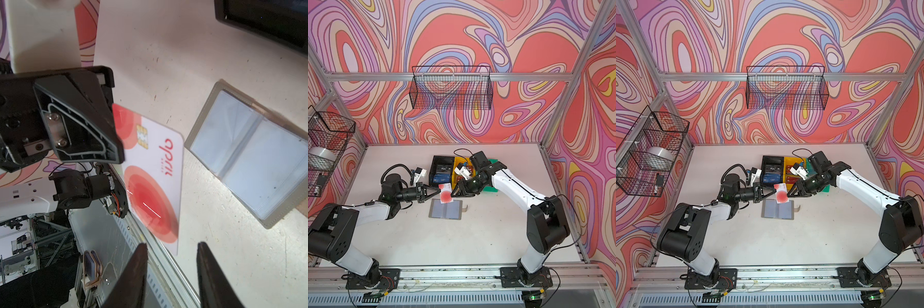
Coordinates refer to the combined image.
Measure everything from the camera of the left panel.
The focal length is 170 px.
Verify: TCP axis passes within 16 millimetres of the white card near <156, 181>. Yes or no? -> no
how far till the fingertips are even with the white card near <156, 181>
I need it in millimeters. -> 19 millimetres
